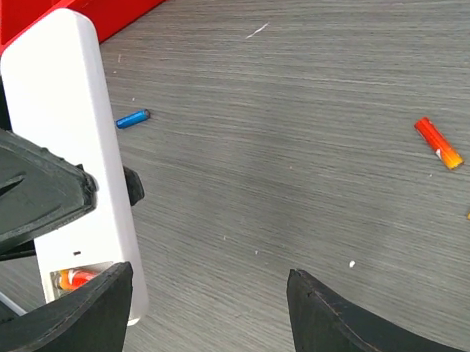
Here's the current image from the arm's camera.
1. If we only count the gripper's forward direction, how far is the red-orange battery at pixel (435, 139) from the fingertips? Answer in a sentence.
The forward offset of the red-orange battery at pixel (435, 139) from the gripper's fingertips along the tool axis is 13.9 centimetres.
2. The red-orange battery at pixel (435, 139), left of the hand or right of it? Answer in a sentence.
Horizontally, the red-orange battery at pixel (435, 139) is offset from the gripper to the right.
